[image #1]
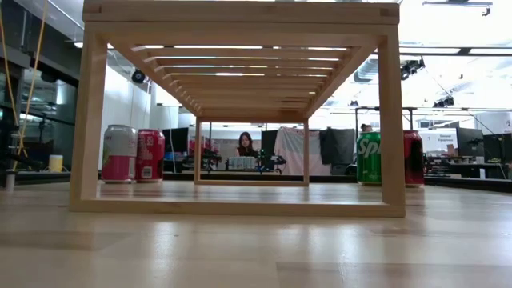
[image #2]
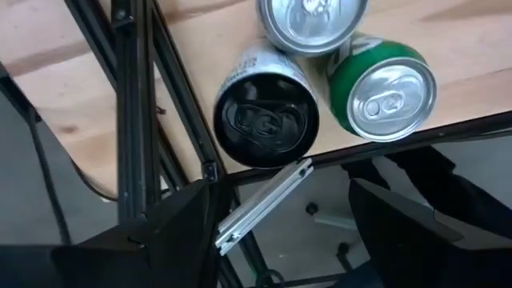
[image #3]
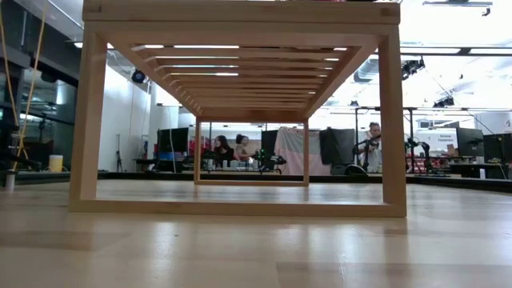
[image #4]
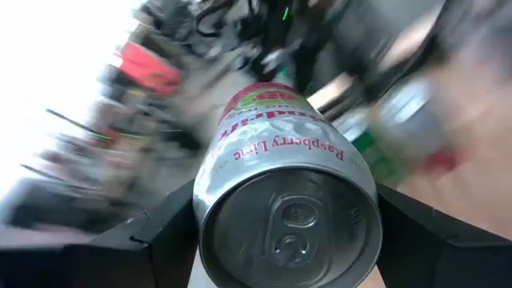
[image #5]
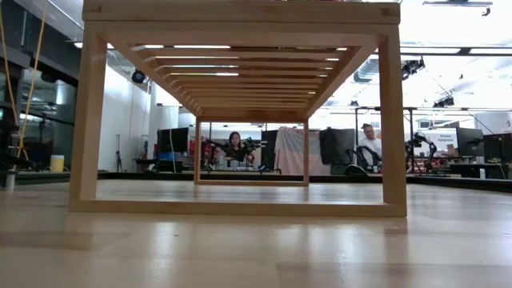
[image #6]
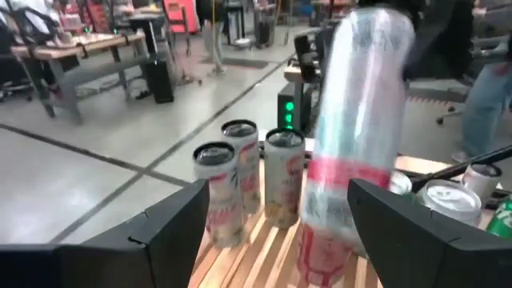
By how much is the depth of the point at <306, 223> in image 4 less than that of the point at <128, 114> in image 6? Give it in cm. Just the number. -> 312.3
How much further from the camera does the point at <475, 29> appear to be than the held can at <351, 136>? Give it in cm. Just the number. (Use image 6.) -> 2.9
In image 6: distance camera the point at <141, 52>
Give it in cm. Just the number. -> 368.9
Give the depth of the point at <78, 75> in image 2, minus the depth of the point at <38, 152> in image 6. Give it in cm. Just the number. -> -222.6
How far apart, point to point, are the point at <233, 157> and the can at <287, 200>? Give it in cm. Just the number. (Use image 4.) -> 2.2
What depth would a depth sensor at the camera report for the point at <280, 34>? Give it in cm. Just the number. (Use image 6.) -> 581.0
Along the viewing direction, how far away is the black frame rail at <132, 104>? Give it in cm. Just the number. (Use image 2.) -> 18.7
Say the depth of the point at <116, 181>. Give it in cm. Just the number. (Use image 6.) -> 211.5
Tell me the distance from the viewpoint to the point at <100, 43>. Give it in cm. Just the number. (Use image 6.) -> 294.8
